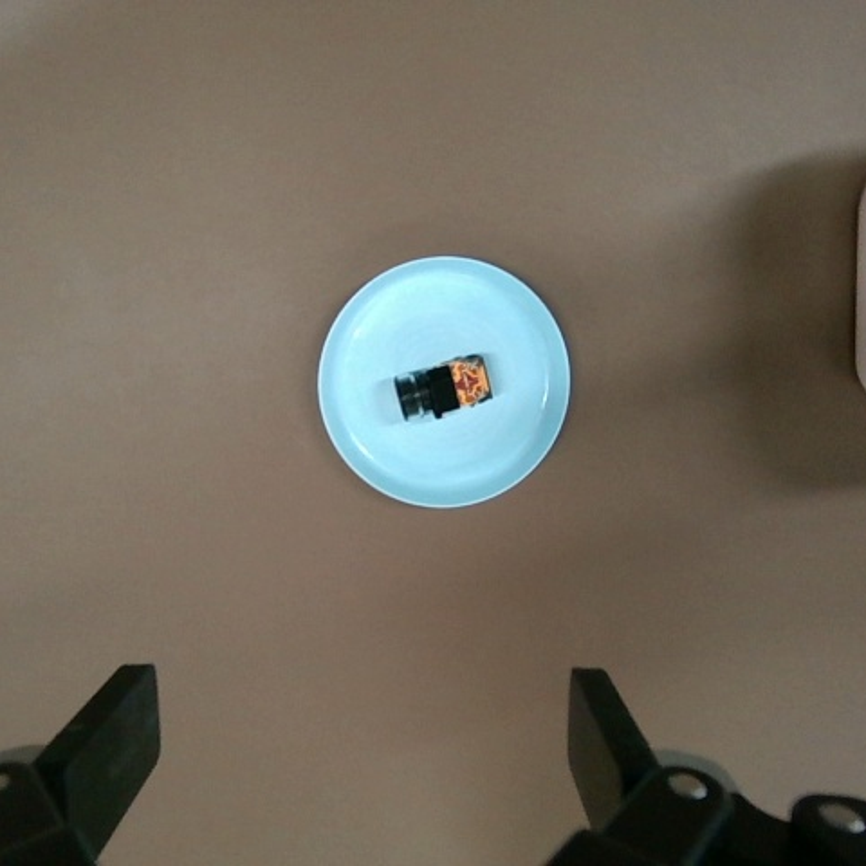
[request] What move in the plane normal to the approach direction makes the tool tip face the blue plate located at column 432, row 311 head-on? Measure in centimetres.
[reply] 2.7cm right, 12.6cm up.
